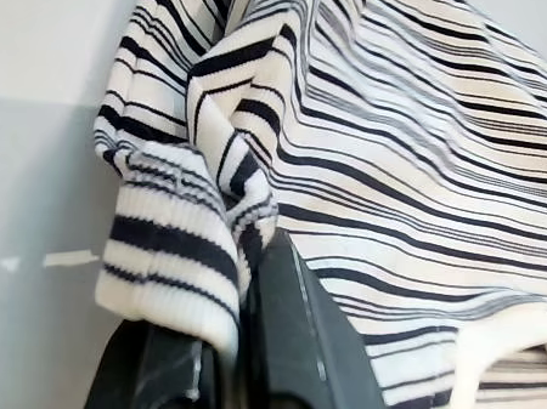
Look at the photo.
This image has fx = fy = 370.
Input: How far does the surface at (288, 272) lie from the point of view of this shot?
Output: 6.7 cm
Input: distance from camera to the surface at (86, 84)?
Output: 10.7 cm
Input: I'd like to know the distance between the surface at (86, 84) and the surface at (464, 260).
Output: 18.1 cm
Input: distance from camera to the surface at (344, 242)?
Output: 14.1 cm
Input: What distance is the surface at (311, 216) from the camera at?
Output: 13.5 cm
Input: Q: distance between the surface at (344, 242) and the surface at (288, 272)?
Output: 7.8 cm
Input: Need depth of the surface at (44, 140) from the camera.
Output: 9.8 cm
